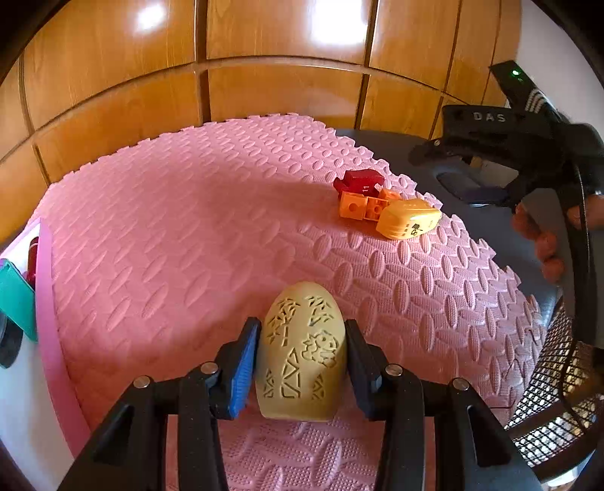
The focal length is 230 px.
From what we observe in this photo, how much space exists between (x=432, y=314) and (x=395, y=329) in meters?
0.034

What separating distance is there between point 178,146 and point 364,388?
1.264 feet

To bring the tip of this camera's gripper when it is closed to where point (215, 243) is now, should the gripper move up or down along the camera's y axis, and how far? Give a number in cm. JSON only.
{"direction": "up", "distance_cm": 5.0}

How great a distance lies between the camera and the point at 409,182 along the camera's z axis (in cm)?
27.3

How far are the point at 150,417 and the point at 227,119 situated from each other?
49.8 cm

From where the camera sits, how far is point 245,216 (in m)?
0.192

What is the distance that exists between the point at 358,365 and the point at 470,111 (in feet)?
0.515

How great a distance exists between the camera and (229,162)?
26.0 centimetres

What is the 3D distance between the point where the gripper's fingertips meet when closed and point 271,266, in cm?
4.8

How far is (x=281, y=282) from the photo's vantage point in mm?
151

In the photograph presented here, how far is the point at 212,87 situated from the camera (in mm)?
326

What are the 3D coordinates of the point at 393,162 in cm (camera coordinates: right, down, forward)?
(16.3, -17.8, 35.8)

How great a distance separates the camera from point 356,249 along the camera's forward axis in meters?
0.177

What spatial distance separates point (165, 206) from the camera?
196 millimetres

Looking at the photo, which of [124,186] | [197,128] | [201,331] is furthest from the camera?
[197,128]

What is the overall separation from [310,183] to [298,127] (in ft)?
0.691

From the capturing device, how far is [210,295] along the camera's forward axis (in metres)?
0.139

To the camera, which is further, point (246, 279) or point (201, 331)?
point (246, 279)

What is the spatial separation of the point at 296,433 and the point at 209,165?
28.3cm

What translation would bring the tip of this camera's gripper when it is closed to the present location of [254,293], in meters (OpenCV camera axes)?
(-0.029, -0.016, 0.013)

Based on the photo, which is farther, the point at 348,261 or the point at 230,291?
the point at 348,261

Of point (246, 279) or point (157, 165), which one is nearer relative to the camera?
point (246, 279)

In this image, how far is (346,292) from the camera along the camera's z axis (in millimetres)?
150

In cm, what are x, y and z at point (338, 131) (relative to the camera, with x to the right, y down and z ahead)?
(8.4, -28.7, 44.2)

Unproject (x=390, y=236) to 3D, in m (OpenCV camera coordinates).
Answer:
(0.075, -0.023, 0.183)

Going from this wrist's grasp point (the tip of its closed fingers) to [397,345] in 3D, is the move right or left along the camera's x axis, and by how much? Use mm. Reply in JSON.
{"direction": "right", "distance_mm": 59}

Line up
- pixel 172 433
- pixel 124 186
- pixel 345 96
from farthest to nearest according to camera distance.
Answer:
pixel 345 96 > pixel 124 186 > pixel 172 433
